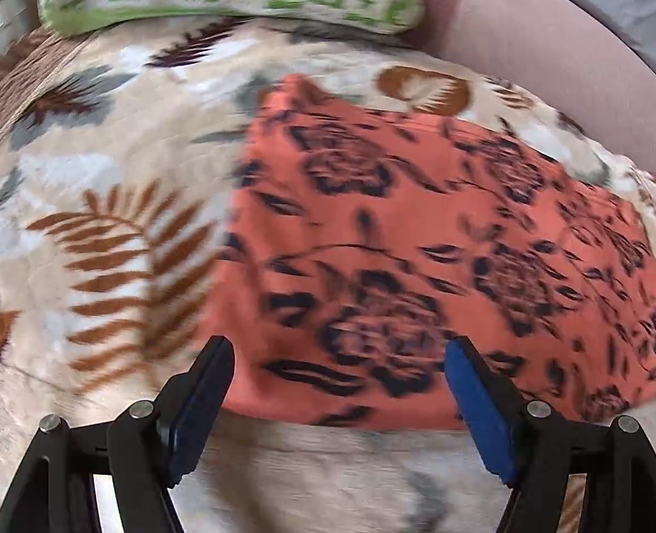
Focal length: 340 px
- Out of the surface at (189,454) and the surface at (551,287), which is closer in?
- The surface at (189,454)
- 100 mm — is the surface at (134,62) closer than that to the camera?
- No
- What depth does the camera see the surface at (408,232) at, in millimeters?
- 212 mm
- Distance from camera to the surface at (552,199): does it exceed 190 mm?
- Yes
- What distance separates the surface at (271,66) from the surface at (552,199), in millimeters?
- 312 mm
- What's the distance between the surface at (134,62) and the surface at (408,232), in millimeters?
- 343 mm
